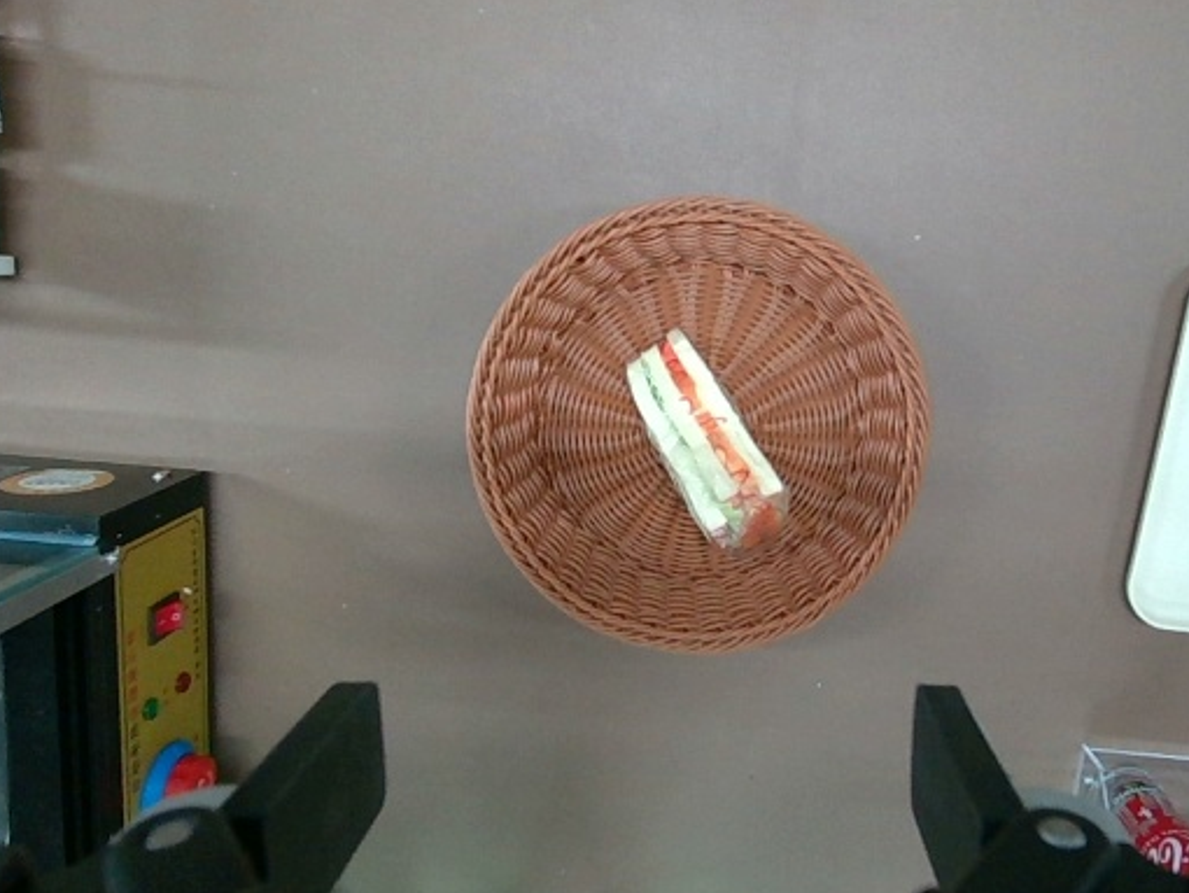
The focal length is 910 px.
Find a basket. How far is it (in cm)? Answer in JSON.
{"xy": [553, 467], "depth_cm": 61.9}
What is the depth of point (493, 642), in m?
0.655
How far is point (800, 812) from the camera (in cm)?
68.0
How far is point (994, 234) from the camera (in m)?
0.607
